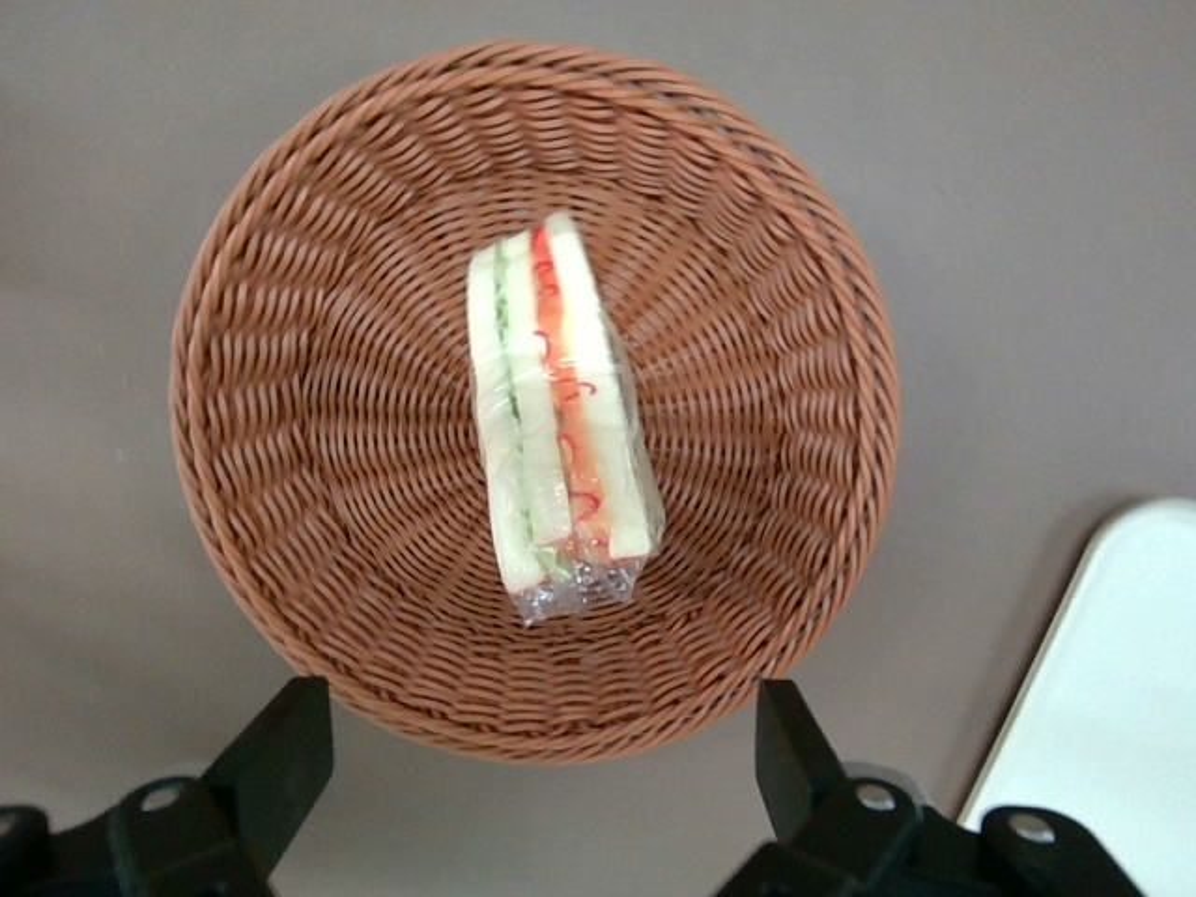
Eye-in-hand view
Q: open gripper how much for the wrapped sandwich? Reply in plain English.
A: The physical width of the wrapped sandwich comes out to 5.4 cm.
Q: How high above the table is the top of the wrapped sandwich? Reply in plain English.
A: The top of the wrapped sandwich is 13.2 cm above the table.
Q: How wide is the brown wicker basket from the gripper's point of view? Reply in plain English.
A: The width across the brown wicker basket works out to 28.8 cm.
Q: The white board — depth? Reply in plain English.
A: From the lens, the white board is about 37.0 cm away.
